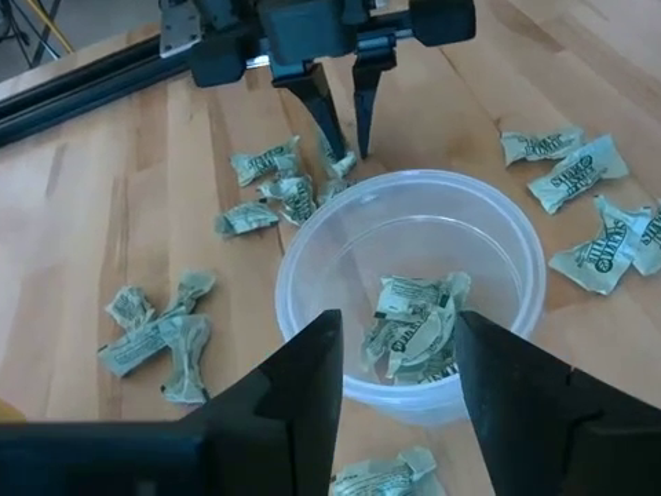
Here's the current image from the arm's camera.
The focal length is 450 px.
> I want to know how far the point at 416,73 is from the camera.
About 38.7 centimetres from the camera.
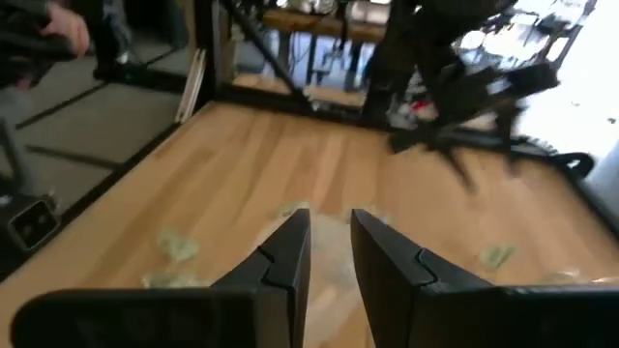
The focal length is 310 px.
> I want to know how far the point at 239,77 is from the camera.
About 74.4 centimetres from the camera.
